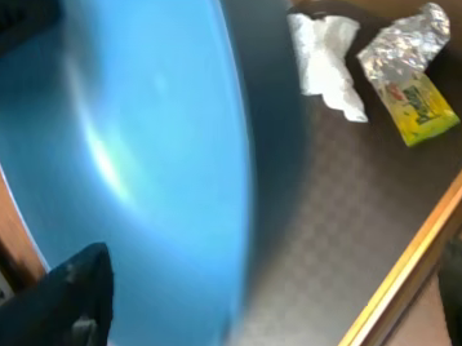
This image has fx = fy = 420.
Answer down or up: on screen, which way is the brown tray at 376,183 from the foil?
Down.
Moving left or right — which one takes the gripper away from the foil?
Left.
Is the brown tray at 376,183 currently positioned left of the claw?
No.
